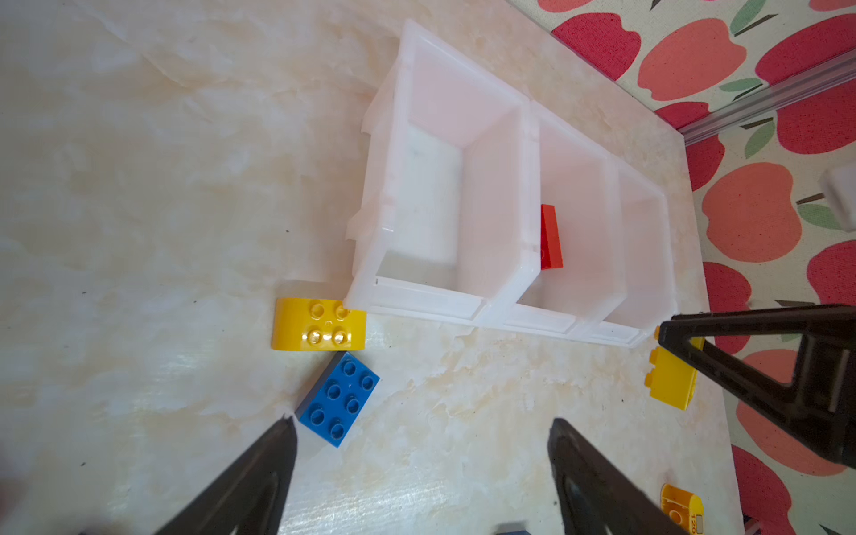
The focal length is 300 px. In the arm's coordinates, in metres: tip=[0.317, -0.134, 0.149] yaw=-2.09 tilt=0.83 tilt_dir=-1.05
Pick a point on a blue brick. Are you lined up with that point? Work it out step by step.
Blue brick: at (331, 405)
Going straight down, the gripper lands at: (328, 382)
Error right in the image ≈ 0.003 m
Error up in the image ≈ -0.013 m
Image right, in the arm's axes = (cos(yaw), sin(yaw)) = (cos(-2.09), sin(-2.09)) = (-0.496, -0.868)
Image up, in the arm's axes = (-sin(yaw), cos(yaw)) = (0.868, -0.496)
Move = error right × image right + error up × image up = 0.003 × (-0.496, -0.868) + (-0.013) × (0.868, -0.496) = (-0.013, 0.004) m
Goal = tip + move = (0.317, -0.134) + (-0.013, 0.004) = (0.304, -0.130) m
Length of the move = √((-0.013)² + 0.004²) = 0.014 m
Lined up (within 0.02 m)? 0.014 < 0.02, so yes
